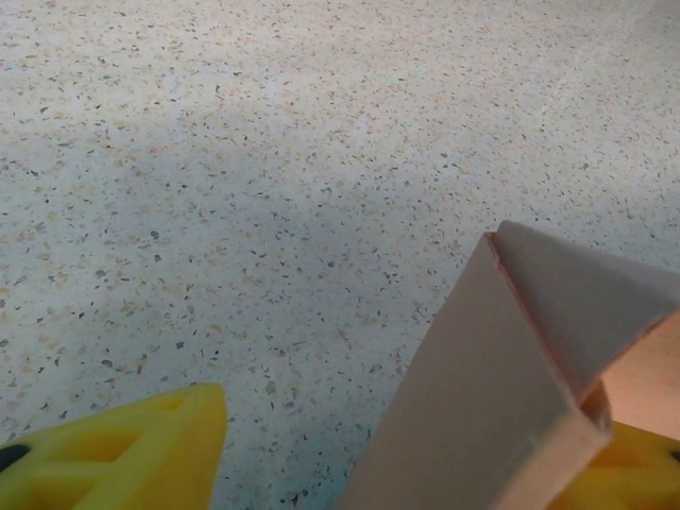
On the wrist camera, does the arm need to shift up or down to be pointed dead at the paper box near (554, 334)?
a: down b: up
b
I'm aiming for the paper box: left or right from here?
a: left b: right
b
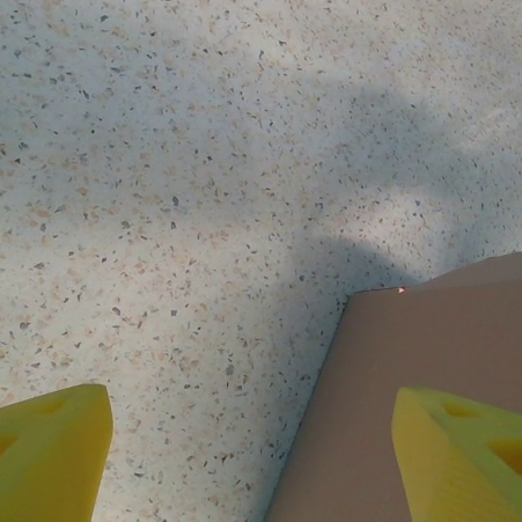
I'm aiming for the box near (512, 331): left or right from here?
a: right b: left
a
